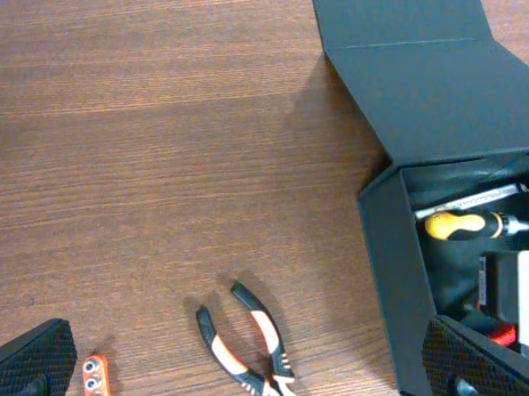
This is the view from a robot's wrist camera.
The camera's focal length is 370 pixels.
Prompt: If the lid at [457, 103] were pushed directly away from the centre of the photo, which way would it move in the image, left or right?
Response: Right.

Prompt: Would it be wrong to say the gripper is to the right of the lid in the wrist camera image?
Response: Yes.

